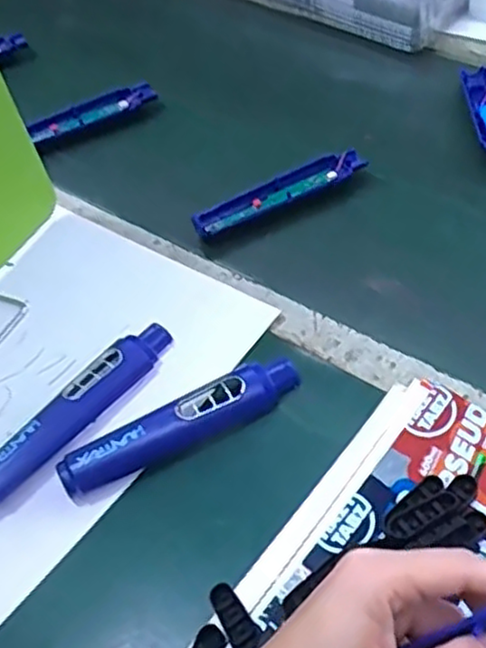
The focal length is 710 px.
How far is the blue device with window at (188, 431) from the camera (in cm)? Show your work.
Edges: (62, 485), (296, 369)
True size ≈ 18.2 cm
Apparent size = √((296 − 62)² + (485 − 369)²) = 261 px
Distance = focal length × true size ÷ apparent size = 710 × 18.2 ÷ 261 = 49.5 cm
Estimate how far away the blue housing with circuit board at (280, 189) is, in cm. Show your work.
Edges: (195, 231), (359, 158)
True size ≈ 16.9 cm
Apparent size = √((359 − 195)² + (231 − 158)²) = 180 px
Distance = focal length × true size ÷ apparent size = 710 × 16.9 ÷ 180 = 66.7 cm
